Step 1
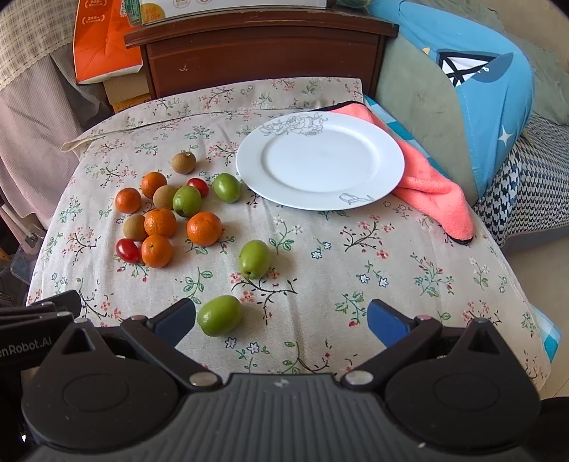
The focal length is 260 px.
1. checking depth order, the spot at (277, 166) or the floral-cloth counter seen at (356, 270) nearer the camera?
the floral-cloth counter seen at (356, 270)
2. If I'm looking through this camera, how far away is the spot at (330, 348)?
about 0.190 m
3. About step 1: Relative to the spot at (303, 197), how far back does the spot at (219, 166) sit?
about 0.051 m
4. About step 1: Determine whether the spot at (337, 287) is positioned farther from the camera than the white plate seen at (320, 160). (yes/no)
no
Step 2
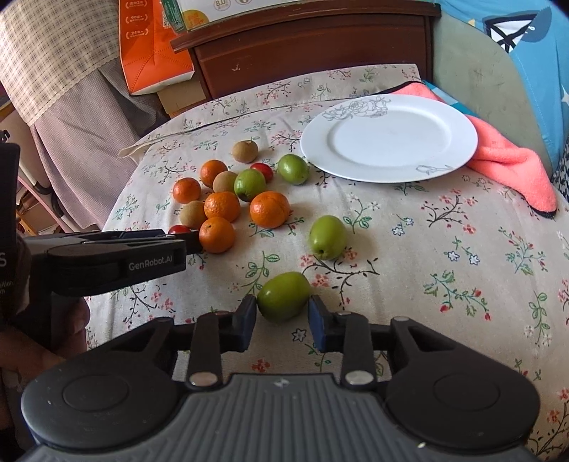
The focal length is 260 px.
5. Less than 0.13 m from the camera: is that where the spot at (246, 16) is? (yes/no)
no
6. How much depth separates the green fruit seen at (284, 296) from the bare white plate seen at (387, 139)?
about 0.126 m
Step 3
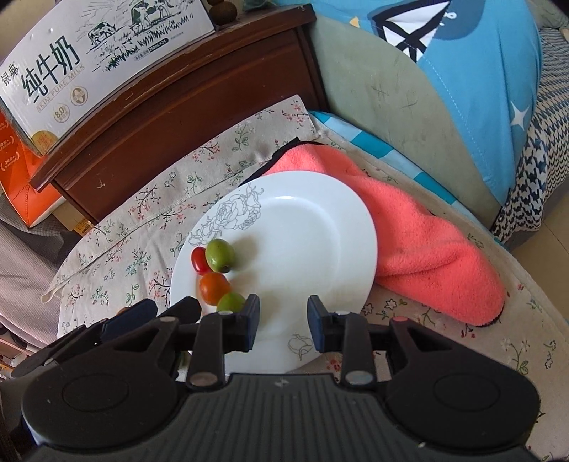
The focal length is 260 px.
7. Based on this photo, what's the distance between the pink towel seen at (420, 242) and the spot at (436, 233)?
about 0.016 m
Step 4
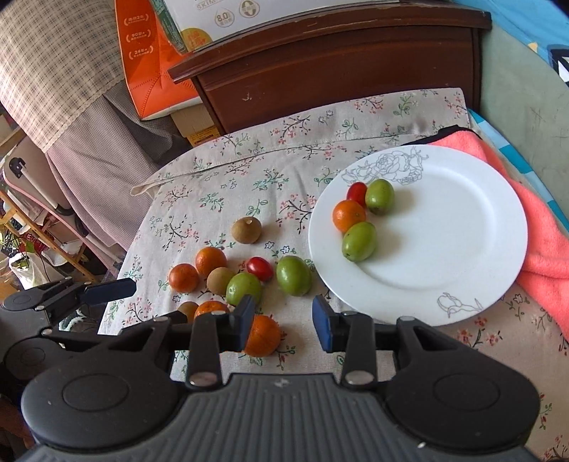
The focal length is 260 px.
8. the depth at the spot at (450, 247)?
about 0.185 m
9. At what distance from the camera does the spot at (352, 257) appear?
about 0.205 m
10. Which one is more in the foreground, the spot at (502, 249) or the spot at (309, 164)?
the spot at (502, 249)
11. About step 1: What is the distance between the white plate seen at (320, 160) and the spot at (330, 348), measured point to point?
about 0.217 m
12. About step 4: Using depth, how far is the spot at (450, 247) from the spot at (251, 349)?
about 0.177 m
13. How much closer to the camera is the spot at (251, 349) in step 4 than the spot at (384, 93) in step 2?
0.133 m
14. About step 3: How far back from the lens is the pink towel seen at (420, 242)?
about 0.185 m
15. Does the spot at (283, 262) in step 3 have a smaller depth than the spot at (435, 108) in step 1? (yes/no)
yes
